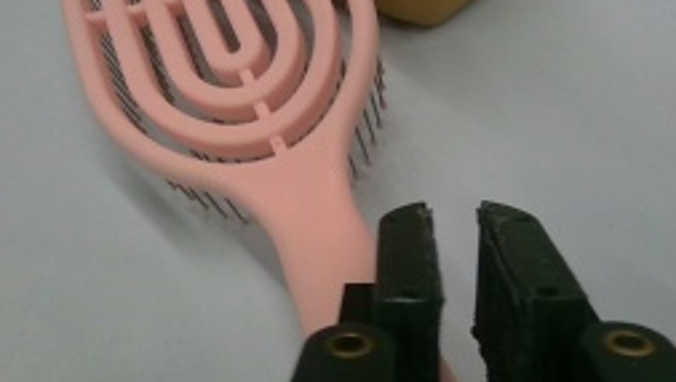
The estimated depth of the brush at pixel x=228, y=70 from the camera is 14.6 cm.
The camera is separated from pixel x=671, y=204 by 14.7 cm.
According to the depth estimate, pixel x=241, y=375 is 13.6 cm from the camera.
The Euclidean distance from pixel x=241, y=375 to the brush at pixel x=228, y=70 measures 7.2 cm.
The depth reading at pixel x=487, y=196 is 15.4 cm.
